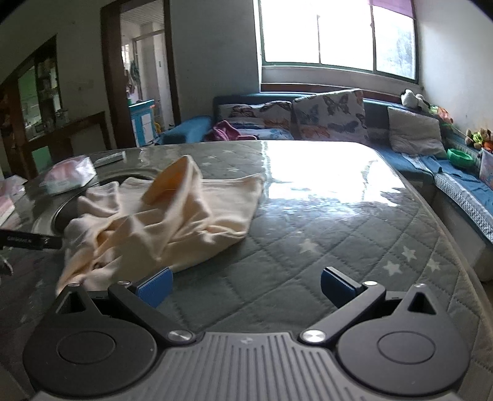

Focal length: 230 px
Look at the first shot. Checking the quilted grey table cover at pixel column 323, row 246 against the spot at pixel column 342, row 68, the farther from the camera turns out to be the spot at pixel column 342, row 68.
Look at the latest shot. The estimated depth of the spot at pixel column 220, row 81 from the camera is 5.9 feet.
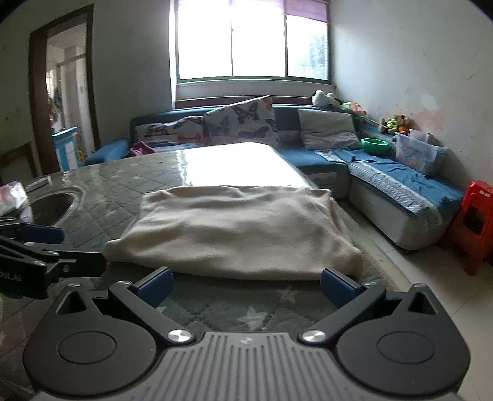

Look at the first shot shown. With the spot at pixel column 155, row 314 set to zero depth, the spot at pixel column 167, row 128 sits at 13.6 feet.
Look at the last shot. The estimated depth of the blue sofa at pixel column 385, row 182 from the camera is 4.2 feet.
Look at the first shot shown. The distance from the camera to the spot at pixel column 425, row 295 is 0.2 feet.
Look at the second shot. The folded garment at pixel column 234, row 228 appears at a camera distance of 0.8 feet.
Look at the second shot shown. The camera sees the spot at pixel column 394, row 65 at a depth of 5.0 feet.
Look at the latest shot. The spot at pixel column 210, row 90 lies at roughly 7.8 feet from the camera.
